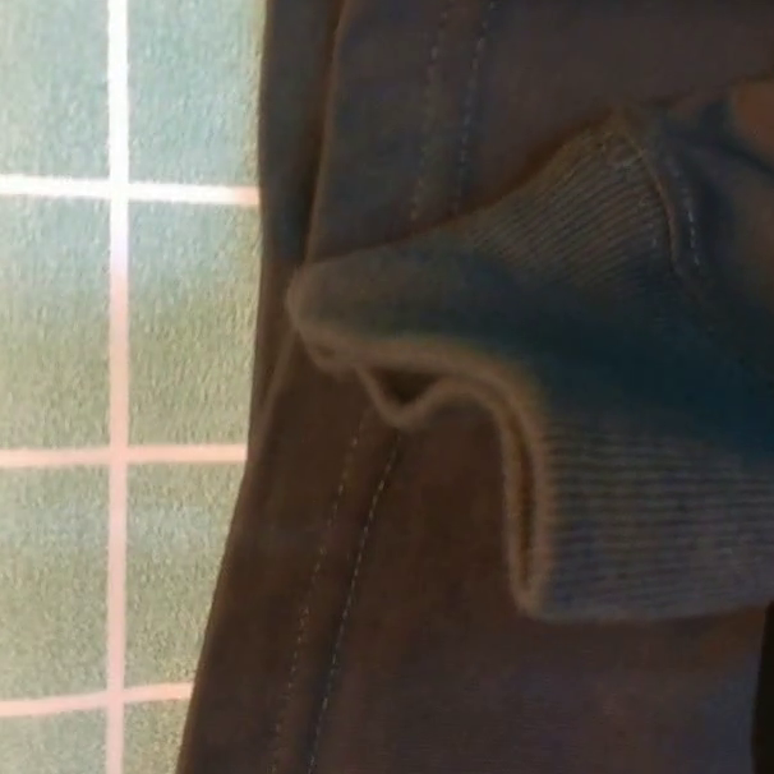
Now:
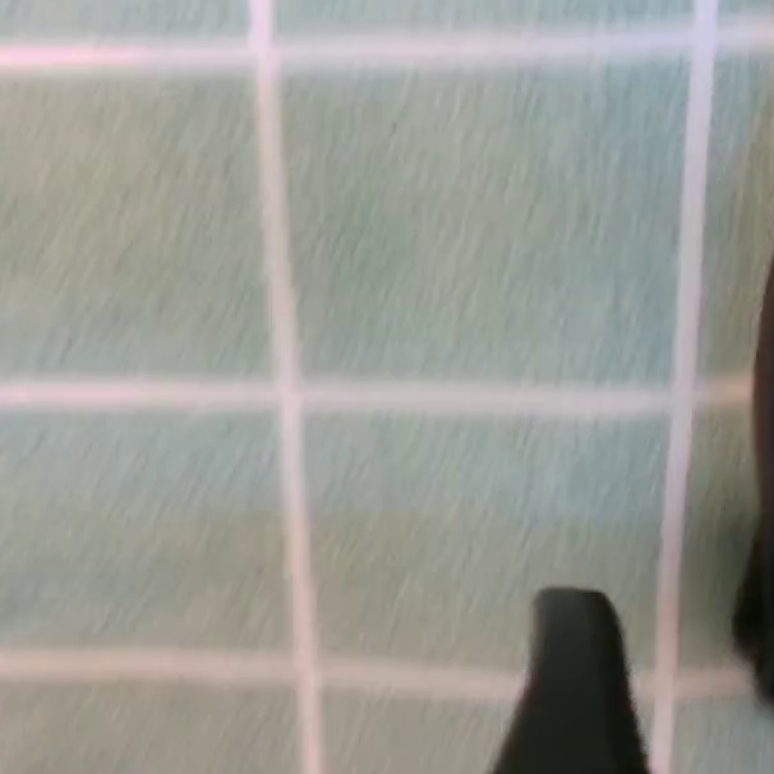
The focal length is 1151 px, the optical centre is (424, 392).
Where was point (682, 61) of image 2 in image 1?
[103, 700]
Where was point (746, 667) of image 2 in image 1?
out of view
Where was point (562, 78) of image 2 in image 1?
[17, 711]
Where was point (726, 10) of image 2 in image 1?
[131, 669]
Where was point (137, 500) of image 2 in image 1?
out of view
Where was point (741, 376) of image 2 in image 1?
out of view
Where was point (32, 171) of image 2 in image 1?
out of view
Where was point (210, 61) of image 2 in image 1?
out of view
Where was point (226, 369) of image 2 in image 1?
out of view
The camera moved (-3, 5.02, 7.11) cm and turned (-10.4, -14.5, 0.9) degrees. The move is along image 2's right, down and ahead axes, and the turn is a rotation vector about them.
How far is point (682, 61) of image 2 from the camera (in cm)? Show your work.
Same point in image 1: (103, 700)
Lens distortion: small
Without the rotation = (103, 700) rotated by (10.4, 14.5, -0.9) degrees = (411, 479)
Shift in y = 479 - 61 = 418 px
Pixels from centre = 479 - 392 = 87 px
Depth = (focal length * move down - pixels from centre * move ahead) / shift = (1151 * 5.02 - 87 * 7.11) / 418 = (5778.02 - 618.57) / 418 = 5159.45 / 418 = 12.3 cm
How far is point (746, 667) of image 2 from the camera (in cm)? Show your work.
Same point in image 1: out of view, so can't triangulate
Depth ≈ 15.4 cm
